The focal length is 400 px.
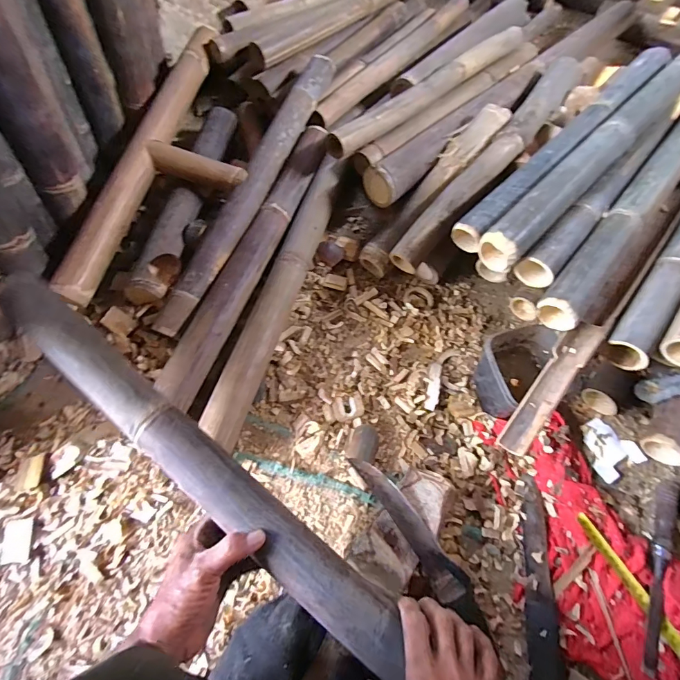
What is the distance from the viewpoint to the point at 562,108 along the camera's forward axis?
76.1 centimetres

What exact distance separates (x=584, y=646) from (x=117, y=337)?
0.786 meters

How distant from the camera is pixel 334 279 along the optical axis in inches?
29.58

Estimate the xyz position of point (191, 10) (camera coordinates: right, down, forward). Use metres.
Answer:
(-0.359, -0.805, 0.944)

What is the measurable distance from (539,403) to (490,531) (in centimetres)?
19.8

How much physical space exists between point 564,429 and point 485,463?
135 mm

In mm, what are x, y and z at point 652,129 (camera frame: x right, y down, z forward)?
(567, -382, 683)

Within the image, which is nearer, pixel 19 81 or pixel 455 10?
pixel 19 81

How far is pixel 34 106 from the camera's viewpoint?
596 mm

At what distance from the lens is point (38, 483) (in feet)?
1.938

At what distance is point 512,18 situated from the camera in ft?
3.212

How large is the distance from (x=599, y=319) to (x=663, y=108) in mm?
454

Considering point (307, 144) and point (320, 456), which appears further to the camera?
point (307, 144)

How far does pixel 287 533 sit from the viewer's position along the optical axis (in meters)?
0.444

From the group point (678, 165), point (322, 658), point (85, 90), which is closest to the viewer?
point (322, 658)

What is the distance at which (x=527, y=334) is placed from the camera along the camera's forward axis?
598 millimetres

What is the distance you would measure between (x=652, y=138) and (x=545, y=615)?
788 mm

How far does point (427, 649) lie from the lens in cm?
38.9

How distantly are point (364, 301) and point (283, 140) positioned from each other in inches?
13.88

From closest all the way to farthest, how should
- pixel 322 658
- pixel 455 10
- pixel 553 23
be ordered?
1. pixel 322 658
2. pixel 455 10
3. pixel 553 23

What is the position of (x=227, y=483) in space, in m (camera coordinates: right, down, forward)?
(-0.121, 0.153, 0.455)

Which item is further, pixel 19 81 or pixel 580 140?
pixel 580 140

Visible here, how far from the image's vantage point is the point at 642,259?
24.05 inches
